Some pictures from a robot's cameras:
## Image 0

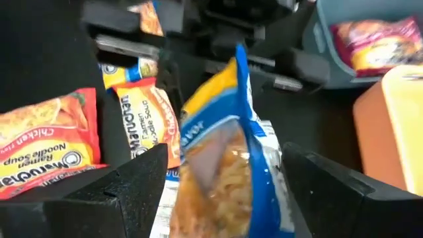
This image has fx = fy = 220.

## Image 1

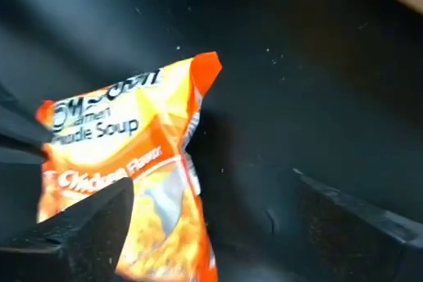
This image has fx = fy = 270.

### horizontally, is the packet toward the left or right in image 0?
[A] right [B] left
B

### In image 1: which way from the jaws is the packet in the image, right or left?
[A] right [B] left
B

